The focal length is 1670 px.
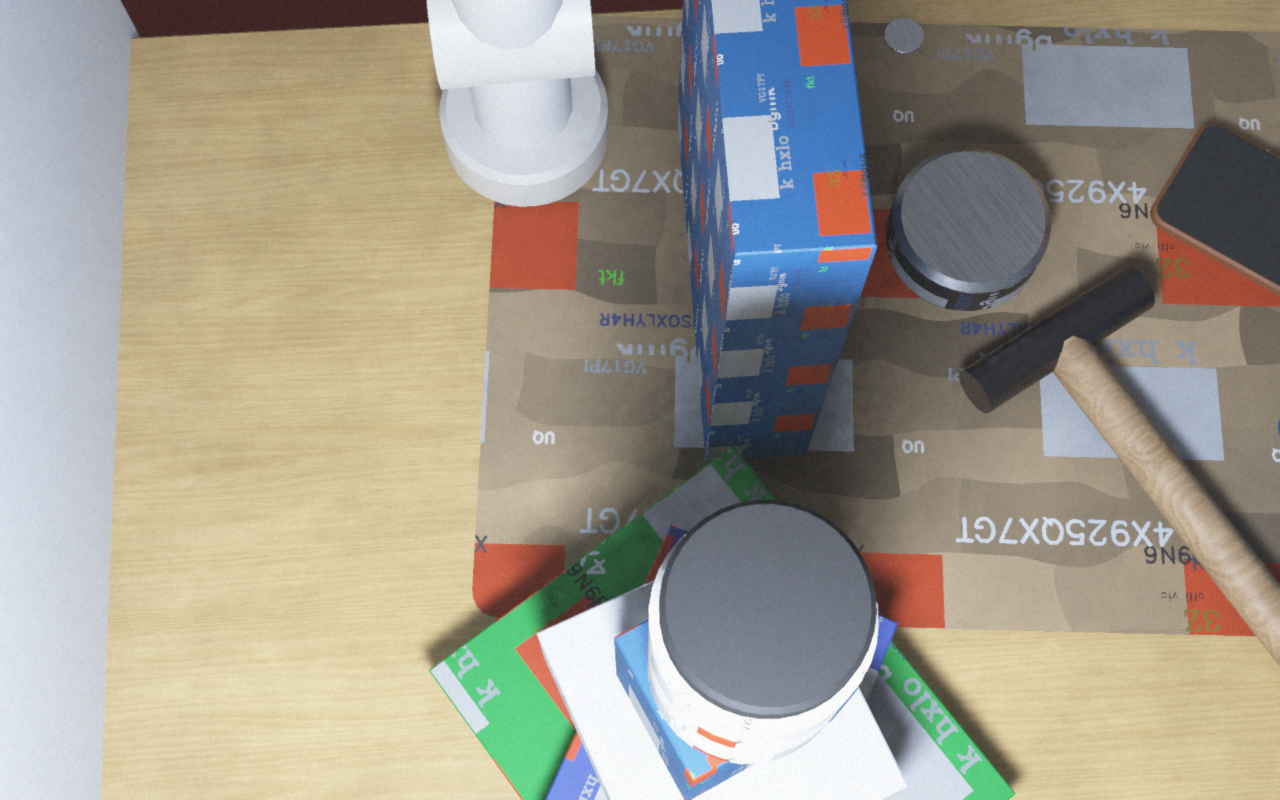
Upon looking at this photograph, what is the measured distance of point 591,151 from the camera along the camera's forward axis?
90.7cm

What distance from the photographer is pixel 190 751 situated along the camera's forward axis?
32.95 inches

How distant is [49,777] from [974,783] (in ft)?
1.407

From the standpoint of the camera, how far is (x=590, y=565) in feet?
2.715

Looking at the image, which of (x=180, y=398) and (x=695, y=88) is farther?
(x=180, y=398)

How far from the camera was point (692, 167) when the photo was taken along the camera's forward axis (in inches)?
33.06

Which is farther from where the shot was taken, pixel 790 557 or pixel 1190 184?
pixel 1190 184

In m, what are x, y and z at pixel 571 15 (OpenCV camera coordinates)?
(-0.032, -0.182, 0.789)

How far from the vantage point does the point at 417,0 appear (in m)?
1.703

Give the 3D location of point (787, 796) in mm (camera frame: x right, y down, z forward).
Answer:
(62, 168, 706)

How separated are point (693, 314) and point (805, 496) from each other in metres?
0.117

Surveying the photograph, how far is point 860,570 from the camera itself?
525mm

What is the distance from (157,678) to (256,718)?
0.182 ft

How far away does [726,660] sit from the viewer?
51.5cm

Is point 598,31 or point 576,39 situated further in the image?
point 598,31

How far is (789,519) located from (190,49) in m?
0.583

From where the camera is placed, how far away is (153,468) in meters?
0.883
